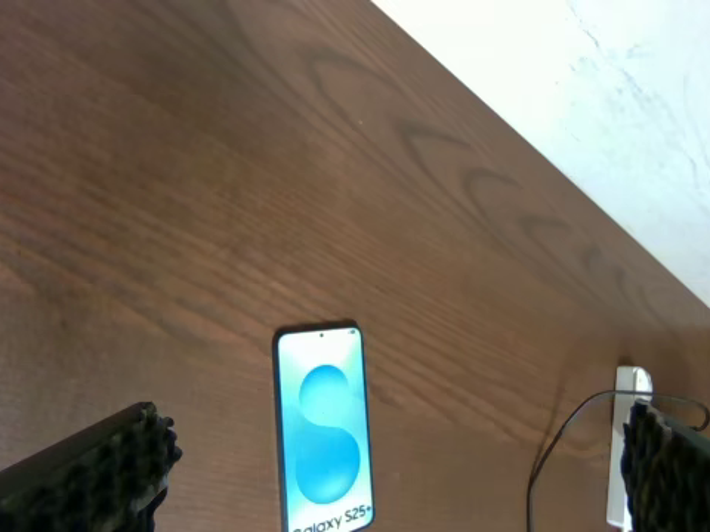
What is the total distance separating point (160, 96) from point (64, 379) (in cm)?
18.7

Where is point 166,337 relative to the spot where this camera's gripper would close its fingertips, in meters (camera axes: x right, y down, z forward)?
(-0.128, 0.012, 0.225)

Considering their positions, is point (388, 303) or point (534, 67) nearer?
point (388, 303)

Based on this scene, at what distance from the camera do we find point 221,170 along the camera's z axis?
0.353m

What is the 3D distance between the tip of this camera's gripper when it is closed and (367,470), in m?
0.312

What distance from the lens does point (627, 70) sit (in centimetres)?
43.9

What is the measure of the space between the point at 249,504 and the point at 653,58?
507 millimetres

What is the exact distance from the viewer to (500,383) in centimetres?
49.2

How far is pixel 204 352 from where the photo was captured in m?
0.331

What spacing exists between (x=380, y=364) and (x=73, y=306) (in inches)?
8.90

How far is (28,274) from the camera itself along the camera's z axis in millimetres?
284

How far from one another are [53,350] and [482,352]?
362 mm

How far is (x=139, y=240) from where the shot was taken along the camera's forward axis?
0.318 meters

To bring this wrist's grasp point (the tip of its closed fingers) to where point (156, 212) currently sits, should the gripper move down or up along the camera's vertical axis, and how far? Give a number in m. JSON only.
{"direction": "up", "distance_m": 0.069}

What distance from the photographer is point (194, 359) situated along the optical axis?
327 millimetres

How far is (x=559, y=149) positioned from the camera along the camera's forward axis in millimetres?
573

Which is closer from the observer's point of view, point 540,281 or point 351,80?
point 351,80

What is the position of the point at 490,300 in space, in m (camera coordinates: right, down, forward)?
(0.144, 0.037, 0.500)

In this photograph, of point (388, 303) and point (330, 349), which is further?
point (388, 303)

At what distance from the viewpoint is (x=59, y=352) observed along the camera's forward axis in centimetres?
28.7

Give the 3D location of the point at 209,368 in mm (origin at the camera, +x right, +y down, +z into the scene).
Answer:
(-96, 69, 331)

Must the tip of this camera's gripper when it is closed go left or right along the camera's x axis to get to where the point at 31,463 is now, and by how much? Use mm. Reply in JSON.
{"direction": "left", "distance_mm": 55}

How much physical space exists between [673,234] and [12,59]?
30.48 inches

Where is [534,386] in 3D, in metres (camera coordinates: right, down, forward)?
(0.203, 0.136, 0.525)

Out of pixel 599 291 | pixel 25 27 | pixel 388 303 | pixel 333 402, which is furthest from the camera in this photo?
pixel 599 291

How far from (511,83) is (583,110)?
0.287 feet

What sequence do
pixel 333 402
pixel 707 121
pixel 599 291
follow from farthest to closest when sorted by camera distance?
1. pixel 599 291
2. pixel 707 121
3. pixel 333 402
